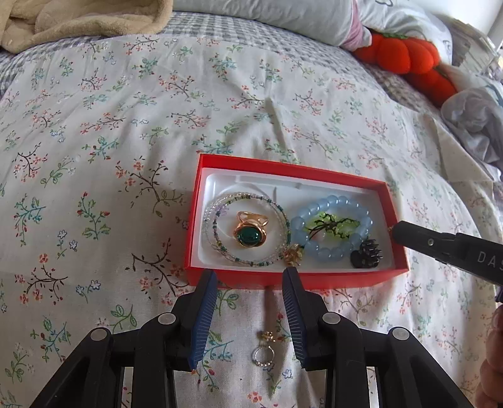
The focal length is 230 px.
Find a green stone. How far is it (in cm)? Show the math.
Position in the image: (248, 235)
Opposite edges: (241, 228), (257, 244)
Size in pixels = √((257 - 241)² + (244 - 228)²) = 23 px
Real size ≈ 1.7 cm
Distance from the camera = focal length · real size / size in pixels = 230 · 1.7 / 23 = 17.0 cm
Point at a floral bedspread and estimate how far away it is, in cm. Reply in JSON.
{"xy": [107, 126], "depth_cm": 23.2}
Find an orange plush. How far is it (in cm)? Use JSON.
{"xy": [414, 58], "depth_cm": 49.7}
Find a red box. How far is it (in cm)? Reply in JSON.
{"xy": [238, 279], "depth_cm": 15.5}
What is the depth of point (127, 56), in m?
0.291
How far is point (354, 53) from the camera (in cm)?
60.2
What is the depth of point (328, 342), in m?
0.066
